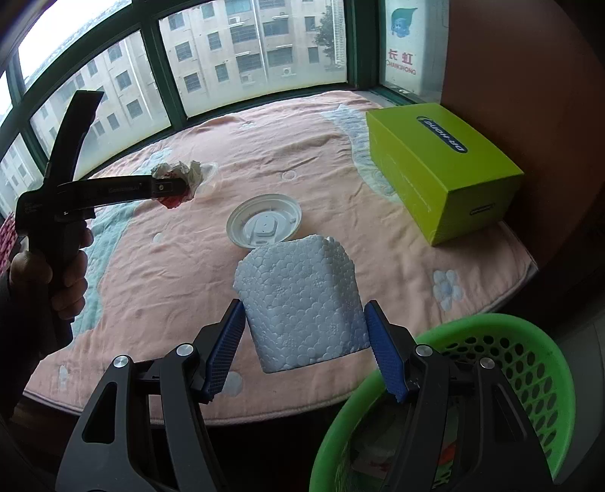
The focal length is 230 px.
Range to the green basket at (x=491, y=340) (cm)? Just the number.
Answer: 16.3
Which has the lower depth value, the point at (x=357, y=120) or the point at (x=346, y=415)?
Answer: point at (x=346, y=415)
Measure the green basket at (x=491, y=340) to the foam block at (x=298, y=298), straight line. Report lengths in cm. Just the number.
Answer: 21.1
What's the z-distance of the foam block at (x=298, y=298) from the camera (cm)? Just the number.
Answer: 10.9
